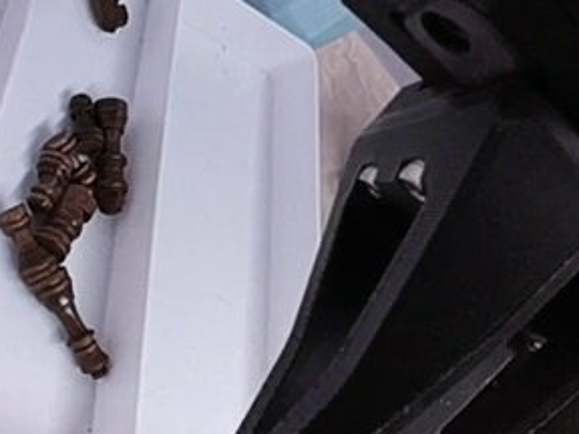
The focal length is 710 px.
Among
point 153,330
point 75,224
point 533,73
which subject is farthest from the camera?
point 153,330

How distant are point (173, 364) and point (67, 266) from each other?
72 mm

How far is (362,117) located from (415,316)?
446 mm

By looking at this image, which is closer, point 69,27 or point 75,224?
point 75,224

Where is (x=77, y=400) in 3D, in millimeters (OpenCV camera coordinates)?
(-87, 78, 281)

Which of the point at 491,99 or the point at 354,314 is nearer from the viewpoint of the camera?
the point at 491,99

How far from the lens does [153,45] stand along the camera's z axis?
362 millimetres

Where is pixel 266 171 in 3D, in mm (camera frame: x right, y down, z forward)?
(-14, -27, 418)

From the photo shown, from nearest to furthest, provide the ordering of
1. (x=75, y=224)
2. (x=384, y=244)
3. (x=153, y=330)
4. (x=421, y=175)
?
(x=421, y=175) → (x=384, y=244) → (x=75, y=224) → (x=153, y=330)

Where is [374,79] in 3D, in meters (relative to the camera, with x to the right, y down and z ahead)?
(0.068, -0.109, 0.556)

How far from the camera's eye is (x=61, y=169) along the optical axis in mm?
298

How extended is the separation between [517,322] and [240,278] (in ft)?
0.961

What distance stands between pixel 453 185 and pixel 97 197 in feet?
0.823

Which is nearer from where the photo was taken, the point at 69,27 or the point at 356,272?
the point at 356,272

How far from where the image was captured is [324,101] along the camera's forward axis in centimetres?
49.2

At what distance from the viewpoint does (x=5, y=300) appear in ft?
0.886

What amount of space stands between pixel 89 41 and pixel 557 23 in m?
0.303

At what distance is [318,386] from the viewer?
0.097 metres

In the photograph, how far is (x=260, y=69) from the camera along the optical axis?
0.440 meters

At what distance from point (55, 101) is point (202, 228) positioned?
100 millimetres

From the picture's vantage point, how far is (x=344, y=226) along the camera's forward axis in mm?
127

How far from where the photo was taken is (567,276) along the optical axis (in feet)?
0.279

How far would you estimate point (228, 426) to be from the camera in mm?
338
